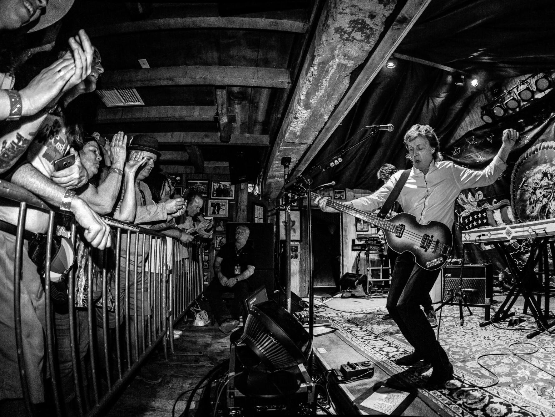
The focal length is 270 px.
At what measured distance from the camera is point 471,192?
5.42 metres

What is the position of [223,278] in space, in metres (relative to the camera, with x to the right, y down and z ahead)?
(-0.86, 1.13, 4.27)

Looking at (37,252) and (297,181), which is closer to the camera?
(37,252)

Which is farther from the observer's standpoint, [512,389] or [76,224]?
[512,389]

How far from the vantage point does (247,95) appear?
3.85m

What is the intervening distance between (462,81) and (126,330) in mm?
5830

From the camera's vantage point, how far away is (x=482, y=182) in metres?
2.19

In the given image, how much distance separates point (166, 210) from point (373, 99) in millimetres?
3547

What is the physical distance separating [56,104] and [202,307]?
393 centimetres

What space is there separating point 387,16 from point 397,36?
0.79 feet

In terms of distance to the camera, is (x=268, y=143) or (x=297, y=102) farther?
(x=268, y=143)

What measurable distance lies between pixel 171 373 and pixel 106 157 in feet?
9.35

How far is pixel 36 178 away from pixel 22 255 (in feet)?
1.48

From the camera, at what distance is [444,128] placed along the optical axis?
526 cm

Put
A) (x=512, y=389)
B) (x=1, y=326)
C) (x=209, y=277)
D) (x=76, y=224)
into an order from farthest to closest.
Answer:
(x=209, y=277), (x=512, y=389), (x=76, y=224), (x=1, y=326)

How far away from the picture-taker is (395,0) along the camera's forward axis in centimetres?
165

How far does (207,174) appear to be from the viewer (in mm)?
7152

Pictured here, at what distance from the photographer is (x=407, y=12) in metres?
1.74

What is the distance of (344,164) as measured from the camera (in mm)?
5950

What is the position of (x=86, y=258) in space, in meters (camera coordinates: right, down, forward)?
(-1.15, 0.30, 1.62)

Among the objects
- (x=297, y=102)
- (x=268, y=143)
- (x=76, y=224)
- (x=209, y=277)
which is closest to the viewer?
(x=76, y=224)

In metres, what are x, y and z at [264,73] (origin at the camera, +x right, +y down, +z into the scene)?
(-0.14, -1.55, 3.04)

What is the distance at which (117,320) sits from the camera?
1.61 meters
